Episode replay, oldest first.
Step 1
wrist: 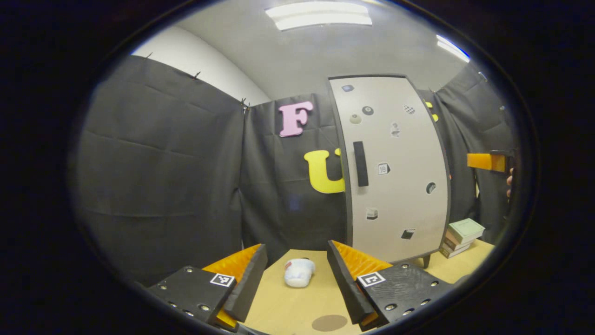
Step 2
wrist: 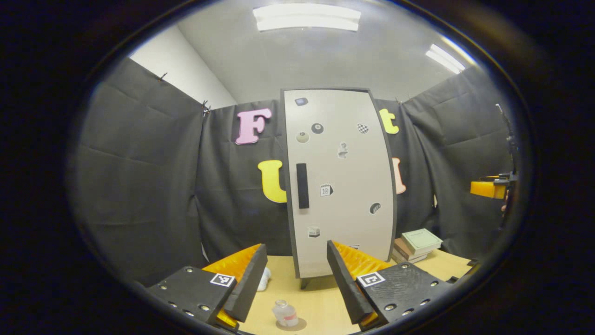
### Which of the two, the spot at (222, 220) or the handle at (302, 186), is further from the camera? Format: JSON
{"value": "spot at (222, 220)"}

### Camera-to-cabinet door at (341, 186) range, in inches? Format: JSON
{"value_in": 19.4}

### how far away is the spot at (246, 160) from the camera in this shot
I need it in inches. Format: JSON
{"value_in": 42.4}

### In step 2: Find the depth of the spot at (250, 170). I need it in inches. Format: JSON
{"value_in": 41.6}

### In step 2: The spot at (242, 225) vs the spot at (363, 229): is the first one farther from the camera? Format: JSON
{"value": true}

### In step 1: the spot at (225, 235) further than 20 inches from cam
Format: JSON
{"value": true}

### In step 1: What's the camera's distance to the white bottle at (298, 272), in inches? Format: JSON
{"value_in": 18.7}

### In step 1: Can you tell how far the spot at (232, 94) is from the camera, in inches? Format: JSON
{"value_in": 69.0}

